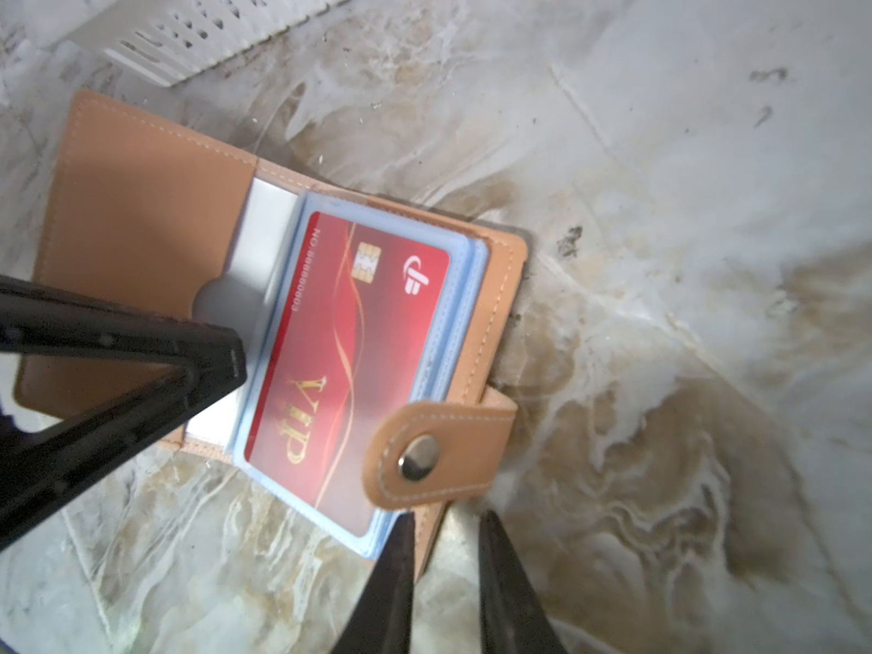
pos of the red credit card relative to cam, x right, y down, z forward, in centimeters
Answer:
(-2.4, -1.4, 11.1)
